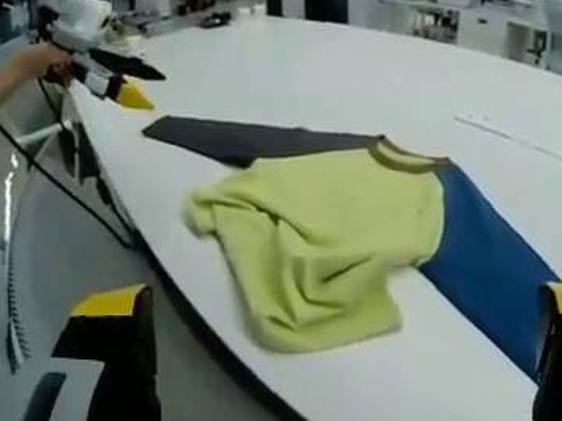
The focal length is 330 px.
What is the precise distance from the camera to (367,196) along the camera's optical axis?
0.432 meters

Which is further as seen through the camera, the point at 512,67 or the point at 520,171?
the point at 512,67

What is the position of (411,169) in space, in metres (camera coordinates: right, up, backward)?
(0.191, 0.058, -0.463)

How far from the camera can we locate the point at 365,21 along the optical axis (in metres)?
2.681

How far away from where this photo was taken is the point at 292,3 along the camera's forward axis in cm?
299.8

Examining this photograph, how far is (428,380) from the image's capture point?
0.801 ft

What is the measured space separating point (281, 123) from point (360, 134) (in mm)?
157

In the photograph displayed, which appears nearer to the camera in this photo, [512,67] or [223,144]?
[223,144]

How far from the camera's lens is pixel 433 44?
1006 millimetres

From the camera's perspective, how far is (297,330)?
0.291 m

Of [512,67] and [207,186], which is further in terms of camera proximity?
[512,67]

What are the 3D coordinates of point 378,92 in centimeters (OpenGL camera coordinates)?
(21.8, 26.8, -70.3)

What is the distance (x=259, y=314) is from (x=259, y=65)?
2.702 ft

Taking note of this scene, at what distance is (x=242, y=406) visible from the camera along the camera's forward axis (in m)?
0.281

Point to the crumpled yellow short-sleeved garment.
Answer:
(319, 240)

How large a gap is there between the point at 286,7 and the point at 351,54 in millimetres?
2691

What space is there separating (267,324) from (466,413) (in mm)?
190

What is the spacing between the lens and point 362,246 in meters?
0.322
